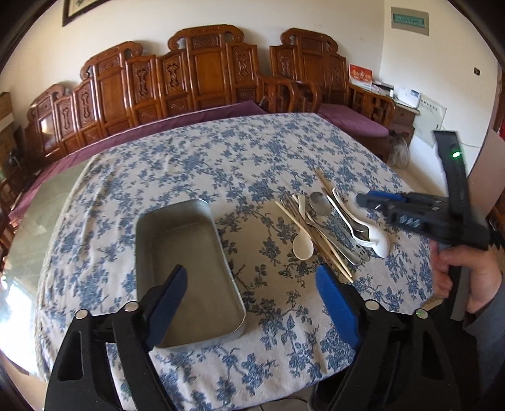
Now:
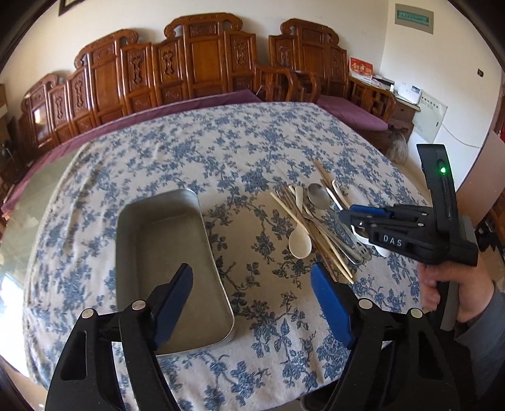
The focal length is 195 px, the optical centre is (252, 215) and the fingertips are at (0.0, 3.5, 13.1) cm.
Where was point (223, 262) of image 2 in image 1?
[234, 265]
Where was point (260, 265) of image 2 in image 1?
[267, 267]
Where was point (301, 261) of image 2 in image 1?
[304, 262]
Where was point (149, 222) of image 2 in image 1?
[163, 230]
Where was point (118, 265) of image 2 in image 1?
[138, 271]
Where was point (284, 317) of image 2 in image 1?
[289, 313]
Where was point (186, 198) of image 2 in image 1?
[199, 207]
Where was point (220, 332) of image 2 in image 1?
[231, 327]
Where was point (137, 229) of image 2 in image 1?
[152, 237]
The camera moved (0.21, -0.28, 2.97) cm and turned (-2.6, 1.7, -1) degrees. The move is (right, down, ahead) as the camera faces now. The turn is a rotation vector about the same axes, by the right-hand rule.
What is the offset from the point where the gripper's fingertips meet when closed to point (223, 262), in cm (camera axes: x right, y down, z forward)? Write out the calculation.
Same point in image 1: (234, 265)
Lens distortion: small
Without the rotation = (234, 265) rotated by (2.6, -1.7, 1) degrees = (228, 255)
Shift in y = 255 - 262 = -7 px, too small to triangulate
Depth: about 25.4 cm
Right of the camera: about -3.8 cm
Down from the camera: about 6.3 cm
Offset = (right, down, depth) - fingertips = (-3.8, 6.3, 25.4) - (0.0, 3.5, 13.1) = (-3.8, 2.8, 12.3) cm
Between the fingers? no
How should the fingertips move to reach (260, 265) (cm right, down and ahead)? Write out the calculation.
Same point in image 1: (267, 267)
Lens distortion: small
Without the rotation = (267, 267) rotated by (2.6, -1.7, 1) degrees = (260, 258)
Shift in y = 258 - 265 = -7 px, too small to triangulate
Depth: about 25.3 cm
Right of the camera: about 1.1 cm
Down from the camera: about 6.7 cm
Offset = (right, down, depth) - fingertips = (1.1, 6.7, 25.3) - (0.0, 3.5, 13.1) = (1.1, 3.2, 12.2) cm
Between the fingers? no
